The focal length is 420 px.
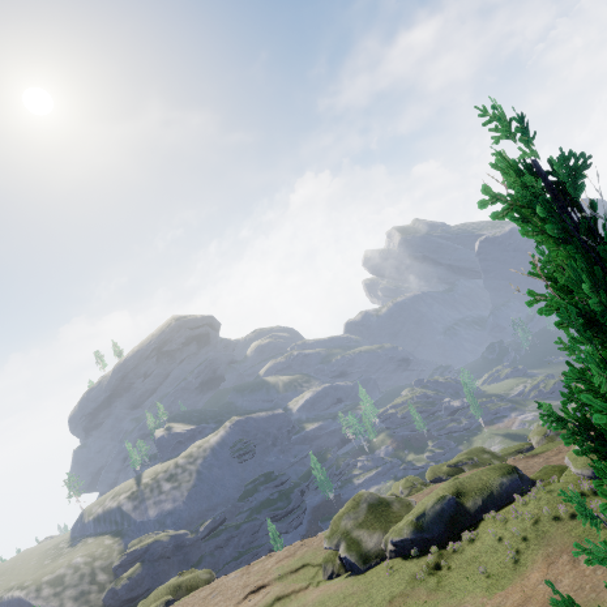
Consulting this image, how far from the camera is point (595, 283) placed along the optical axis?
2.87 meters

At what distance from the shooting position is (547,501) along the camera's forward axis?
2719cm

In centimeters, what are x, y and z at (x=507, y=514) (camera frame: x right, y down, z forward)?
(1452, 1495, 2980)

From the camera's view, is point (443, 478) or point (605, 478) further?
point (443, 478)

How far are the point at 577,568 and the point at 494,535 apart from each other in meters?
6.64

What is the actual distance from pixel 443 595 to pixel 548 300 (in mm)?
31699

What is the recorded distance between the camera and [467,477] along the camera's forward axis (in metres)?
34.4

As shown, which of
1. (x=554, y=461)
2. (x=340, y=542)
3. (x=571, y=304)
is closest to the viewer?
(x=571, y=304)

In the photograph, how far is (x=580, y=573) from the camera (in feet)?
71.2

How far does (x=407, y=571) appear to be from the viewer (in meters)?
32.2

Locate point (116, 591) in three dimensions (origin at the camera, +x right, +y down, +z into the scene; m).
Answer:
(-35.50, 54.91, 82.23)

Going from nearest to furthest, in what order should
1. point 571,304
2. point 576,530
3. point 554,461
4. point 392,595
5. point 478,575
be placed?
point 571,304 < point 576,530 < point 478,575 < point 392,595 < point 554,461

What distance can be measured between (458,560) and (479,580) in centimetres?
385

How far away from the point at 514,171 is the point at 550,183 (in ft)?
0.96

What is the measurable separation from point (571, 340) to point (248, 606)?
54.0 m

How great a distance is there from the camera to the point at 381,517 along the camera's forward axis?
39.7 meters

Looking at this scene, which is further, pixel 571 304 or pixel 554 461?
pixel 554 461

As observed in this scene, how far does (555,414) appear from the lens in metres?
3.75

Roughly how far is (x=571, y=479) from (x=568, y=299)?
3194 centimetres

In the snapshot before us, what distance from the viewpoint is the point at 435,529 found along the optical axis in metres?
33.1

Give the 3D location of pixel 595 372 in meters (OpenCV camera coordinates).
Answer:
(1.89, 0.44, 2.67)

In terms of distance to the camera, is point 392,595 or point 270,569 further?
point 270,569

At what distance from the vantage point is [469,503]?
3274 centimetres
